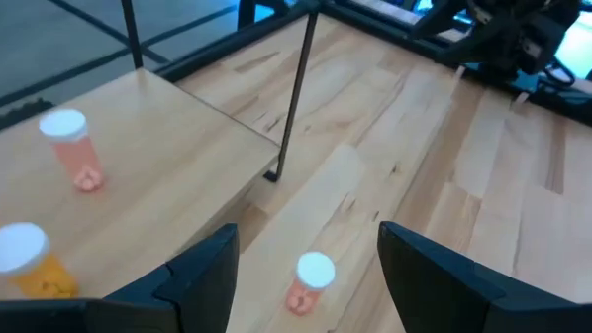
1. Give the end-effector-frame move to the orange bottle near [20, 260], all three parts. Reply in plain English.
Using the gripper's own axes, the move from the fingertips to the orange bottle near [20, 260] is 13.1 centimetres left, 2.9 centimetres down and 2.9 centimetres forward.
